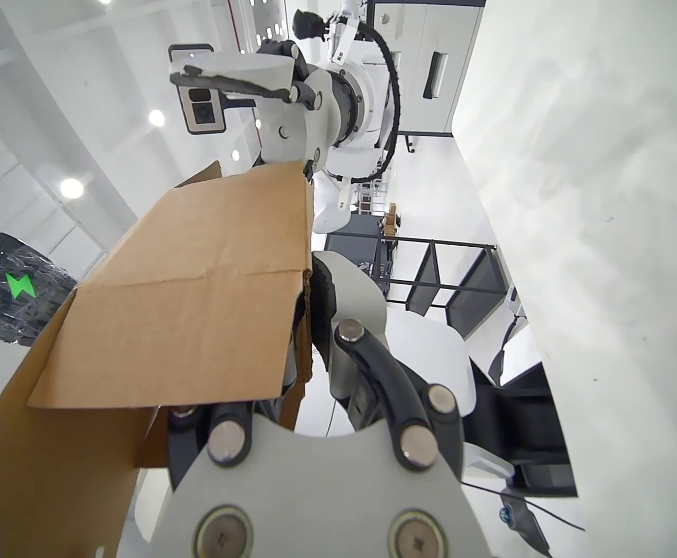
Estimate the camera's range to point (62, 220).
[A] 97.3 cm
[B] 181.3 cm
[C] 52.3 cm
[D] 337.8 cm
[D]
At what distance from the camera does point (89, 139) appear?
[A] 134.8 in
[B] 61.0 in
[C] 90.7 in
[A]
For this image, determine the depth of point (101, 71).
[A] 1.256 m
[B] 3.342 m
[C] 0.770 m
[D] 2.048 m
[B]
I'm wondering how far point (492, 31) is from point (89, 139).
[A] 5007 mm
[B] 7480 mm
[A]
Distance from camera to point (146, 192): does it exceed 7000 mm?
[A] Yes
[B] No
[B]
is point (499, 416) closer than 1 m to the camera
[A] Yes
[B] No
[A]
